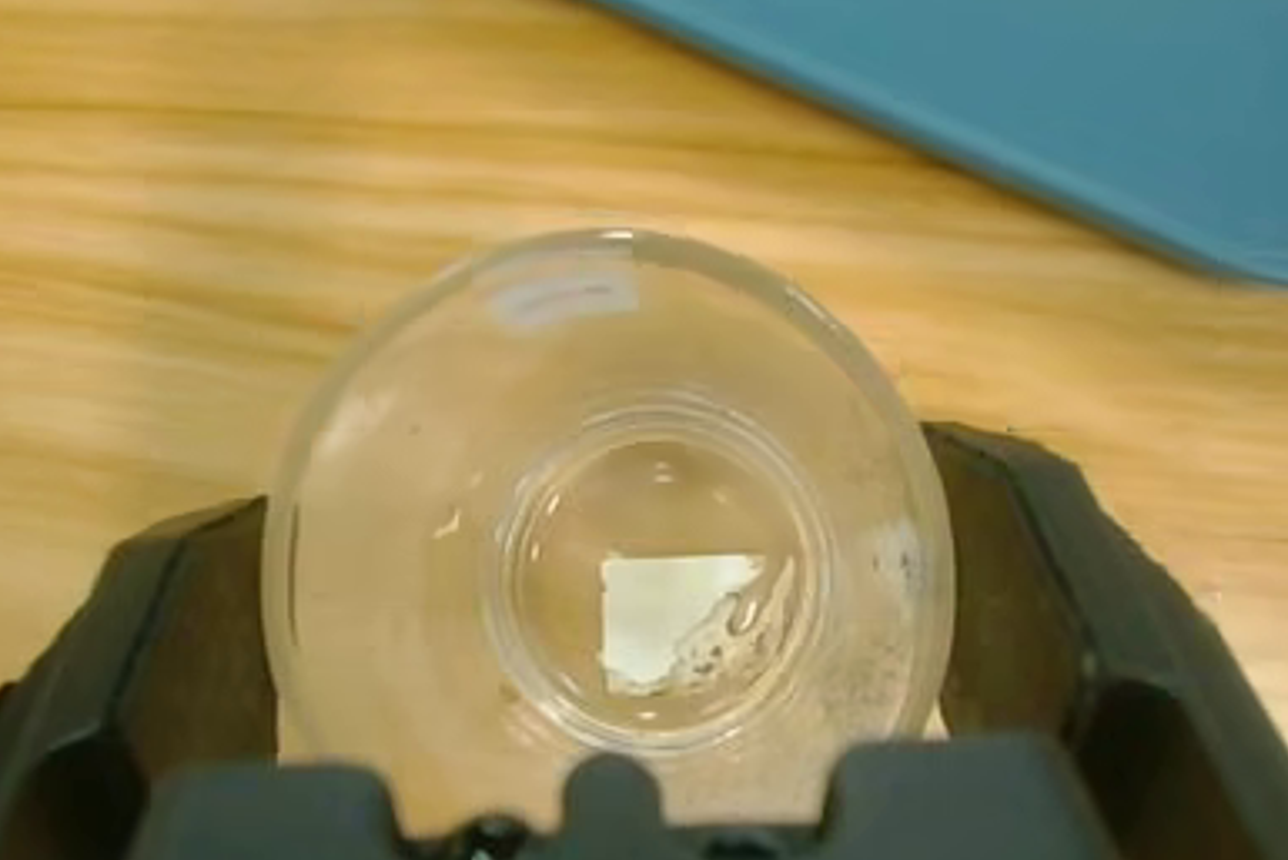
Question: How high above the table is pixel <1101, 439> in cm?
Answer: It's 0.0 cm up.

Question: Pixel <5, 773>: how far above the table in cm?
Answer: Its height is 11.8 cm.

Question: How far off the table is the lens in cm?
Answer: The camera is at 18.4 cm.

